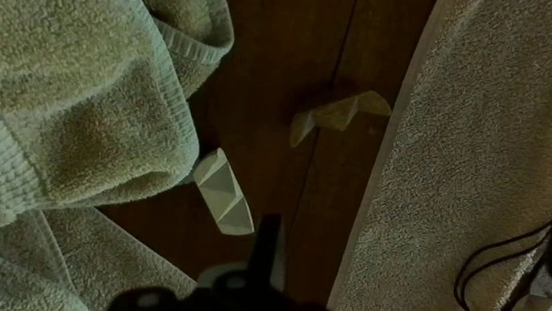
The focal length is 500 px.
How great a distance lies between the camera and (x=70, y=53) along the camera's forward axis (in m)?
0.25

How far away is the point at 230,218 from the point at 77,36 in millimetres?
175

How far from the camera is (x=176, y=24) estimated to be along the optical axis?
0.30 m

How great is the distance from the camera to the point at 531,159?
39.8cm

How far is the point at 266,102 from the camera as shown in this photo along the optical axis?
359mm

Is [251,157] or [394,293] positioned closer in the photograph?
[251,157]

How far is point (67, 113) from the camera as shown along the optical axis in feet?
0.95

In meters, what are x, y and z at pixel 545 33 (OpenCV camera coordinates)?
(0.198, -0.090, 0.349)

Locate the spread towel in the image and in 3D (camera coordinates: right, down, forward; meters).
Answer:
(457, 147), at (0.146, -0.006, 0.389)

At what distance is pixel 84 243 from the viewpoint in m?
0.38

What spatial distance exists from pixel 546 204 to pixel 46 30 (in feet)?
1.28

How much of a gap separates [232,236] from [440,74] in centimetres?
20.7

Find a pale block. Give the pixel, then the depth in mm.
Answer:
(225,195), 363 mm

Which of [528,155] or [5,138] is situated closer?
[5,138]

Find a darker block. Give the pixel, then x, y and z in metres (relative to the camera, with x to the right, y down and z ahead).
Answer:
(339,113), at (0.045, -0.030, 0.345)

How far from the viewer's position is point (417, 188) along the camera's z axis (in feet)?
1.32

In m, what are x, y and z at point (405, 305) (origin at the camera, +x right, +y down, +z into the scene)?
(0.124, 0.144, 0.463)

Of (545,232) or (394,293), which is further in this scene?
(394,293)

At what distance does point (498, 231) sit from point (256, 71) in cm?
26.1

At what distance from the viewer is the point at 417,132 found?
37.9cm

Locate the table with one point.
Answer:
(282,6)

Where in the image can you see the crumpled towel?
[106,101]
